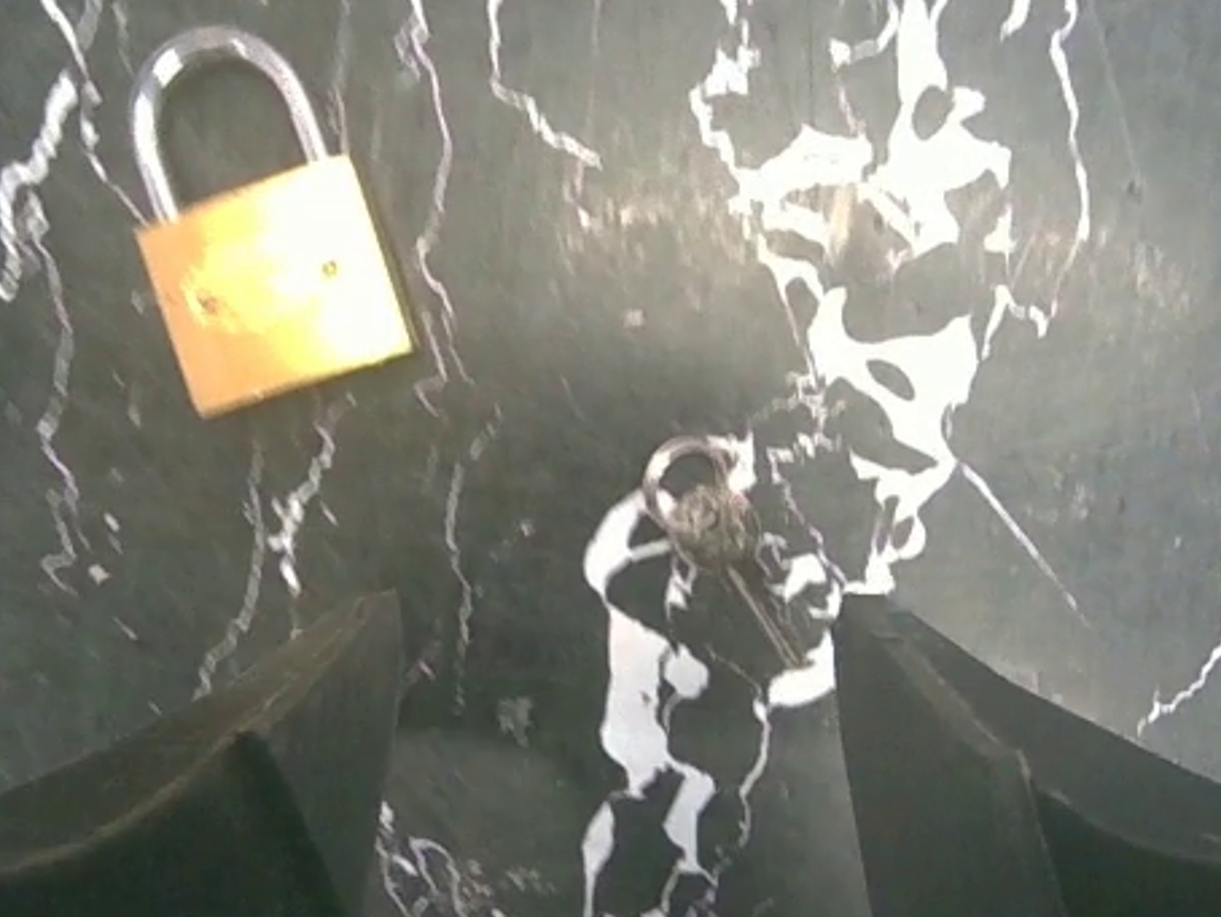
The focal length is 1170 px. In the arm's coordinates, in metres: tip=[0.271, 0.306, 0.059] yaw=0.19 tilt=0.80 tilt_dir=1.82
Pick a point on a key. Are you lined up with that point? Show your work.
Key: at (722, 547)
Going straight down, the gripper lands at: (636, 561)
Offset right in the image: about 0.014 m
Offset up in the image: about 0.002 m
Image right, in the arm's axes = (cos(yaw), sin(yaw)) = (cos(0.19), sin(0.19)) = (0.982, 0.189)
Image up, in the arm's axes = (-sin(yaw), cos(yaw)) = (-0.189, 0.982)
Move = offset right * image right + offset up * image up = 0.014 * (0.982, 0.189) + 0.002 * (-0.189, 0.982) = (0.013, 0.005) m
Goal = tip + move = (0.271, 0.306) + (0.013, 0.005) = (0.284, 0.311) m
Length of the move = sqrt(0.013^2 + 0.005^2) = 0.014 m
Lined up (within 0.02 m)? 0.014 < 0.02, so yes
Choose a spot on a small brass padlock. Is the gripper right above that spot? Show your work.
Small brass padlock: at (275, 289)
Going straight down, the gripper lands at: (636, 561)
Offset right in the image: about -0.054 m
Offset up in the image: about 0.045 m
Image right, in the arm's axes = (cos(yaw), sin(yaw)) = (cos(0.19), sin(0.19)) = (0.982, 0.189)
Image up, in the arm's axes = (-sin(yaw), cos(yaw)) = (-0.189, 0.982)
Move = offset right * image right + offset up * image up = -0.054 * (0.982, 0.189) + 0.045 * (-0.189, 0.982) = (-0.062, 0.034) m
Goal = tip + move = (0.271, 0.306) + (-0.062, 0.034) = (0.209, 0.340) m
Length of the move = sqrt((-0.062)^2 + 0.034^2) = 0.071 m
Lined up (within 0.02 m)? 0.071 >= 0.02, so no
